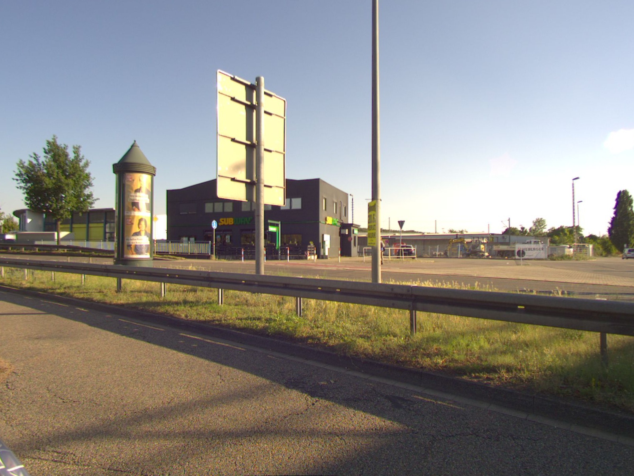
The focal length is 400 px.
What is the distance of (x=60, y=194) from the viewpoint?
1302 inches

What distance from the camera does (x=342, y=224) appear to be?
4376 cm

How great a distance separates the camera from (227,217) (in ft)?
132

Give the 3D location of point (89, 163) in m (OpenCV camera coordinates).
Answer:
(-20.77, -6.59, 35.05)

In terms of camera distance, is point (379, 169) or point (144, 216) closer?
point (379, 169)

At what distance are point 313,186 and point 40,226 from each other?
4331cm

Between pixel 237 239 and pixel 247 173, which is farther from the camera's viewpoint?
pixel 237 239

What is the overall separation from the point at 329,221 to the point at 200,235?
45.2 ft

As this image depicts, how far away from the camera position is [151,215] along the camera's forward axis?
16.4 metres

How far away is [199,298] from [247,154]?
3.77 m

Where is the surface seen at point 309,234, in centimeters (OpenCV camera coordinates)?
(-72, -33, 3707)

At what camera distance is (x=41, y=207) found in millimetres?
33425

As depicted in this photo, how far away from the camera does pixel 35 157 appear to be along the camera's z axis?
33.7 meters

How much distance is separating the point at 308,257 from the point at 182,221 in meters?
16.3

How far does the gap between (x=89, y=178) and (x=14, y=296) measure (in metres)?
27.9

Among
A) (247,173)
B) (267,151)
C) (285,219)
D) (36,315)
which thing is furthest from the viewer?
(285,219)

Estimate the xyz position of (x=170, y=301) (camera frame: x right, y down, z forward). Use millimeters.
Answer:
(-3091, 1296, 8199)

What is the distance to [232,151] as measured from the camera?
969 cm

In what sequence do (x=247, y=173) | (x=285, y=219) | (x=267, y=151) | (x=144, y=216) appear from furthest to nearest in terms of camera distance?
(x=285, y=219)
(x=144, y=216)
(x=267, y=151)
(x=247, y=173)

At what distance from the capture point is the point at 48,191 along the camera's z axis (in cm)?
3247

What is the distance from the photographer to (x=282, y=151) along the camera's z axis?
11.4 m

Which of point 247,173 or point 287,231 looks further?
point 287,231

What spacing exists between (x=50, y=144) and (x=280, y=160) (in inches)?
1265
